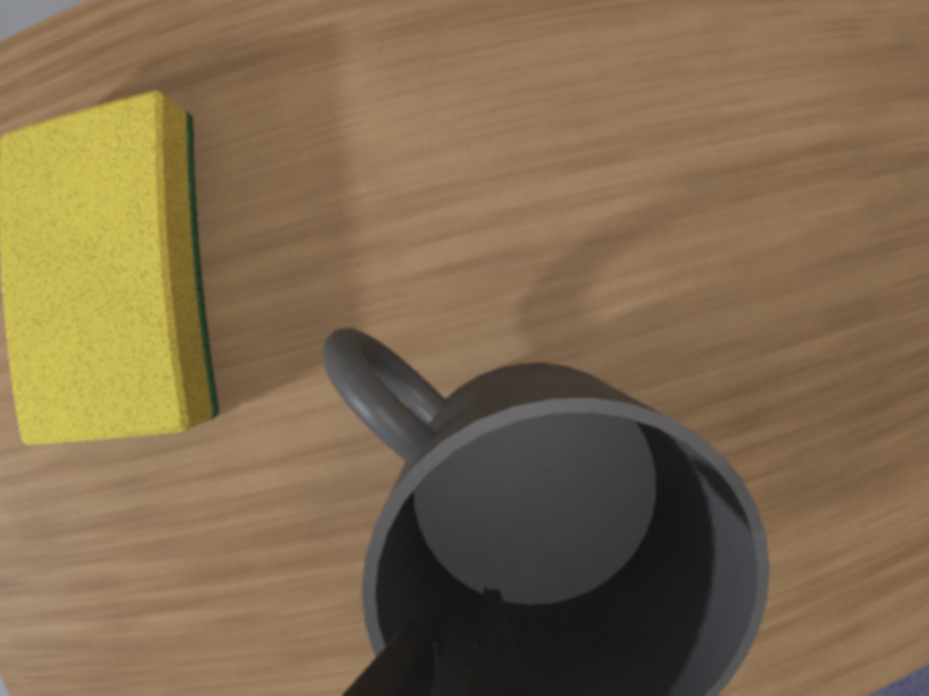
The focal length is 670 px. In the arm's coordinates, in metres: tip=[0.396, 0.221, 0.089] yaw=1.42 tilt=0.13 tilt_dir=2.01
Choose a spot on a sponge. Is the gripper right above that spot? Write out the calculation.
Sponge: pixel (104, 274)
Where the gripper would land: (471, 492)
Gap right in the image ≈ -0.121 m
Gap up in the image ≈ 0.078 m
Image right, in the arm's axes = (cos(yaw), sin(yaw)) = (cos(1.42), sin(1.42)) = (0.150, 0.989)
Image up, in the arm's axes = (-sin(yaw), cos(yaw)) = (-0.989, 0.150)
Move = gap right * image right + gap up * image up = -0.121 * (0.150, 0.989) + 0.078 * (-0.989, 0.150) = (-0.095, -0.108) m
Goal = tip + move = (0.396, 0.221) + (-0.095, -0.108) = (0.301, 0.113) m
Distance to move = sqrt((-0.095)^2 + (-0.108)^2) = 0.144 m
Lined up (within 0.02 m)? 0.144 >= 0.02, so no
